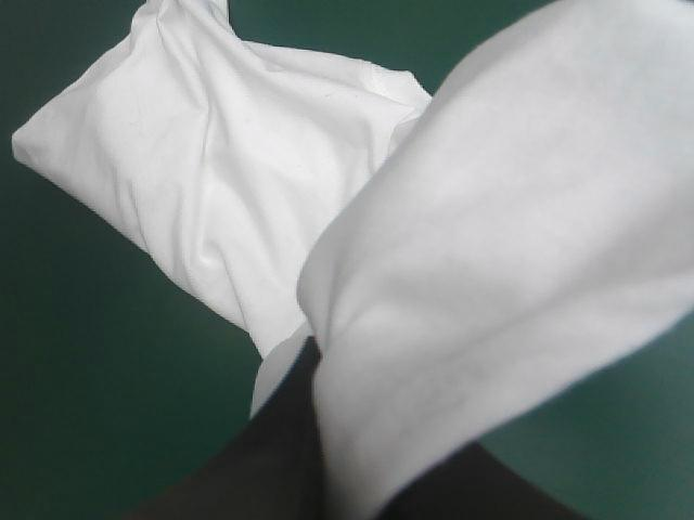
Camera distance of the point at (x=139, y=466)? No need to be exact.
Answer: 35 centimeters.
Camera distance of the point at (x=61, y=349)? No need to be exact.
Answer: 39 centimeters.
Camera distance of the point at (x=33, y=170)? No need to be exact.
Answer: 43 centimeters.
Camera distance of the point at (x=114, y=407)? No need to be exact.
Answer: 36 centimeters.
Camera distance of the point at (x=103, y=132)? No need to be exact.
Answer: 37 centimeters.
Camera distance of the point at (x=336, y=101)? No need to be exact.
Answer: 33 centimeters.
